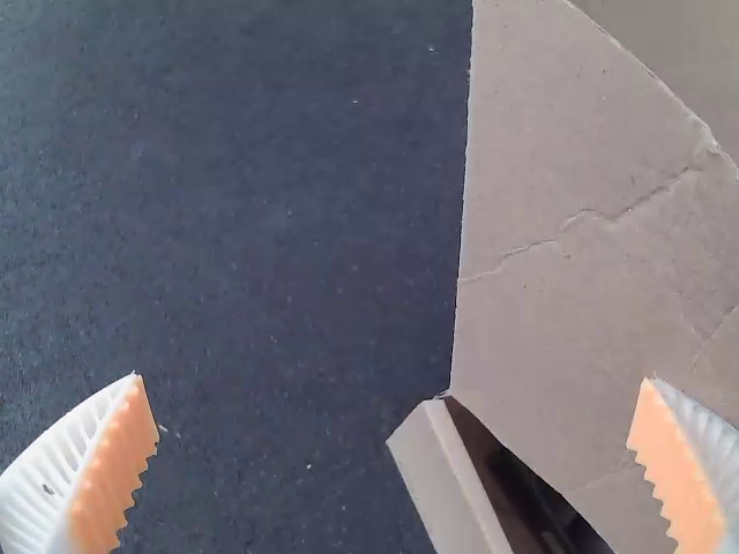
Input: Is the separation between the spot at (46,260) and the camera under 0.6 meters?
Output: Yep
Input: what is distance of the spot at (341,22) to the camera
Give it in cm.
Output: Approximately 34.5 centimeters
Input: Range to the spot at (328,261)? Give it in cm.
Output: Approximately 28.6 centimeters
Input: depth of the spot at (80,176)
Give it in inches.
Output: Approximately 11.2 inches
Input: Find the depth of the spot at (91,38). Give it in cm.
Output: Approximately 31.9 centimeters
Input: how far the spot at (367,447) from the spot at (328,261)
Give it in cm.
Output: Approximately 8.5 centimeters
